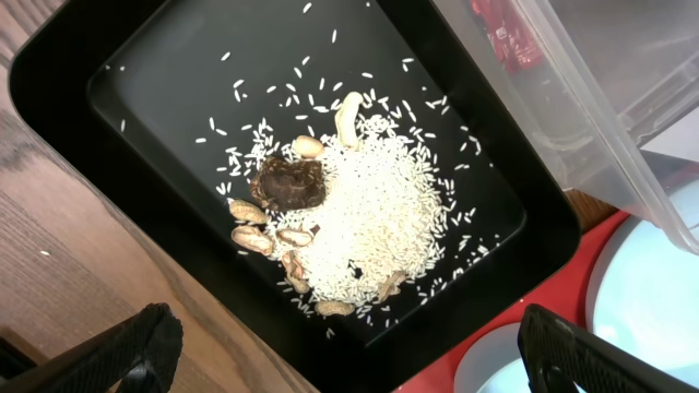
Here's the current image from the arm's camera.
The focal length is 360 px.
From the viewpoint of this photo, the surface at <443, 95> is 21.5cm away.
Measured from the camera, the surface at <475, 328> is 21.6cm away.
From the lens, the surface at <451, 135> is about 22.1cm away.
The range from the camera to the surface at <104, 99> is 20.4cm.
